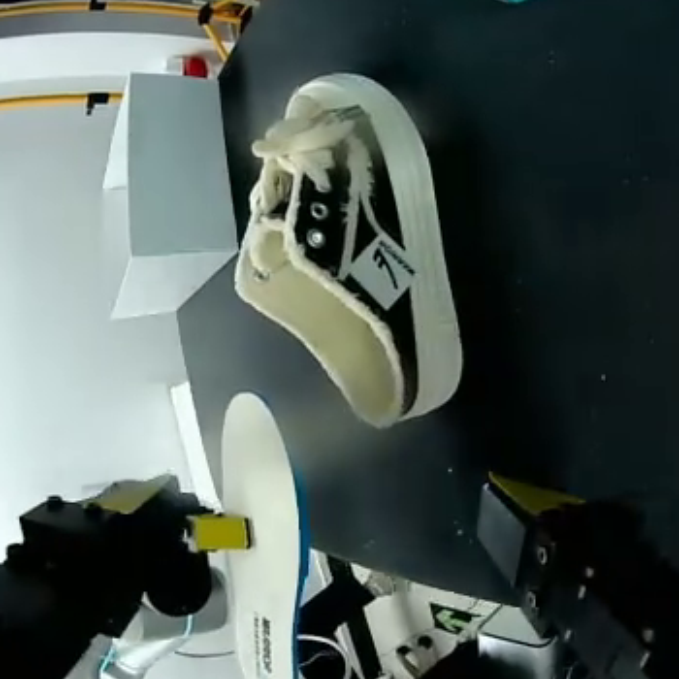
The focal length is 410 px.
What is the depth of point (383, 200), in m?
0.237
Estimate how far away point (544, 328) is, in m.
0.203
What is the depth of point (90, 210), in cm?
144.7
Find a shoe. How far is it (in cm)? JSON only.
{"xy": [340, 264], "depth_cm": 21.9}
